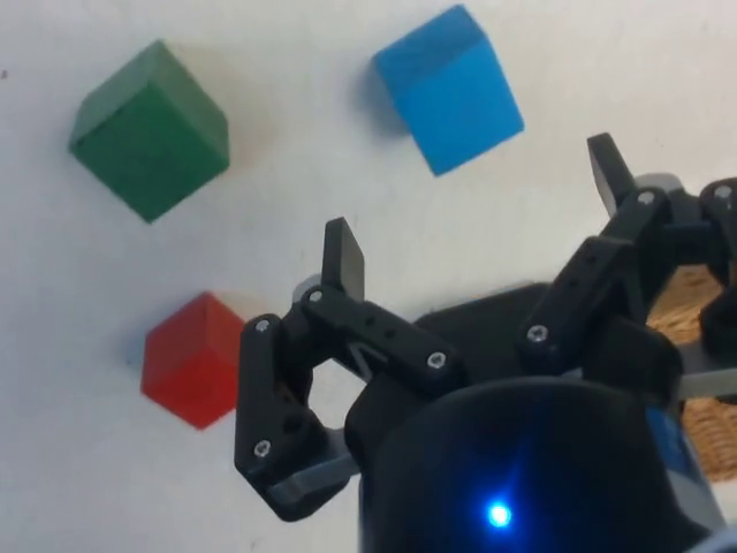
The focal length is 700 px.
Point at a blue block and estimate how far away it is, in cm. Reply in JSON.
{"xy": [450, 86], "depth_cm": 31.4}
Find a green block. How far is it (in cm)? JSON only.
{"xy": [151, 128], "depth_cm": 30.0}
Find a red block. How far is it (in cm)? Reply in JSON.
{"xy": [192, 360], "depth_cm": 38.3}
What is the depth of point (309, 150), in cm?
37.5
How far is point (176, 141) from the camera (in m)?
0.305
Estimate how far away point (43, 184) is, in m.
0.361
